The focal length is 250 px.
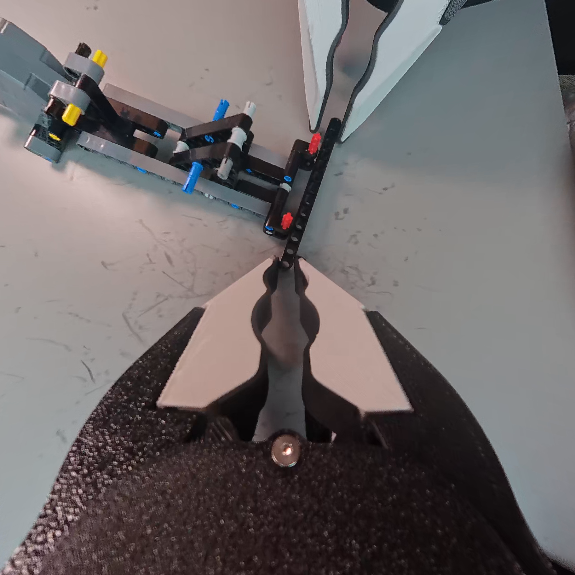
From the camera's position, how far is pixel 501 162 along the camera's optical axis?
16.5 cm

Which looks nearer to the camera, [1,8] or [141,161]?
[141,161]

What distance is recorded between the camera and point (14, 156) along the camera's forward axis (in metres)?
0.160

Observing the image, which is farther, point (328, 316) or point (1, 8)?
point (1, 8)

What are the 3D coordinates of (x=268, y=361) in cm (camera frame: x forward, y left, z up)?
(14.7, 1.1, -4.3)

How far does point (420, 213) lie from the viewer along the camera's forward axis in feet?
0.525

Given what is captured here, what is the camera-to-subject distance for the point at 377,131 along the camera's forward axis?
16.7 centimetres

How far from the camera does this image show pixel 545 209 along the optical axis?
16.1 cm

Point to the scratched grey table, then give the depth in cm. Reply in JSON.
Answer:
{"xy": [115, 312], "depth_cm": 14.9}

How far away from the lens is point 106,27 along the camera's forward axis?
0.174 metres

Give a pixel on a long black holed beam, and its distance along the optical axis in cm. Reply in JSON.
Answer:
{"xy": [311, 187], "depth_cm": 15.2}

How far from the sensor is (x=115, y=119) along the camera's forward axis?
14.2 centimetres

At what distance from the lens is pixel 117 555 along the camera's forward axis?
39 mm

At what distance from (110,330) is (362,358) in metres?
0.144

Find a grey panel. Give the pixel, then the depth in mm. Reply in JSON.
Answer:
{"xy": [3, 50], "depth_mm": 112}

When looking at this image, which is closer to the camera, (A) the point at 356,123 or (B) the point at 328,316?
(B) the point at 328,316

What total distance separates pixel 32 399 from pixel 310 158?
0.209 metres

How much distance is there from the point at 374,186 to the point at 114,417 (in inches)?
6.69

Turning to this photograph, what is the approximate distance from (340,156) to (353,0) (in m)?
0.119

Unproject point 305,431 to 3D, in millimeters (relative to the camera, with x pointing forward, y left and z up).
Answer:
(142, -10, -80)
